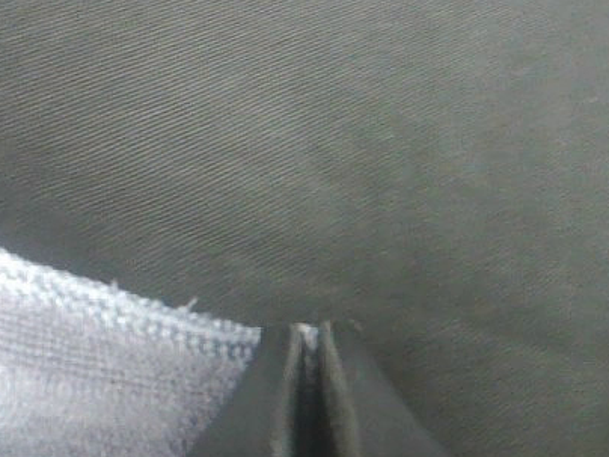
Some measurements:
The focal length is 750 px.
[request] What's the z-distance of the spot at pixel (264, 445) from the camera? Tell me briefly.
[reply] Measured from the camera, the spot at pixel (264, 445) is 8.3 cm away.
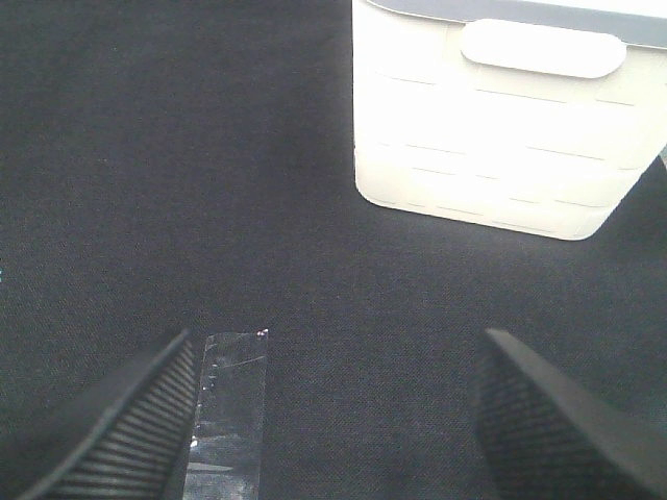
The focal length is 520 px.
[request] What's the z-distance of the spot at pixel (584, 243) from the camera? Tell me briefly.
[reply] Measured from the camera, the spot at pixel (584, 243) is 43.7 cm away.
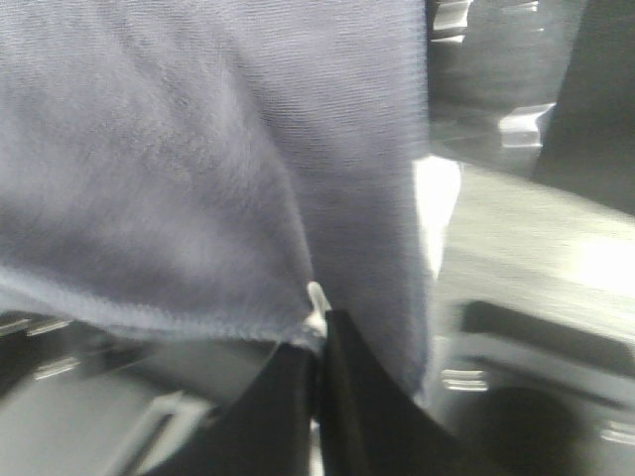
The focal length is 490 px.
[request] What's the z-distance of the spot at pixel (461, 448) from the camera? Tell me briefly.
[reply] Measured from the camera, the spot at pixel (461, 448) is 6.6 cm away.
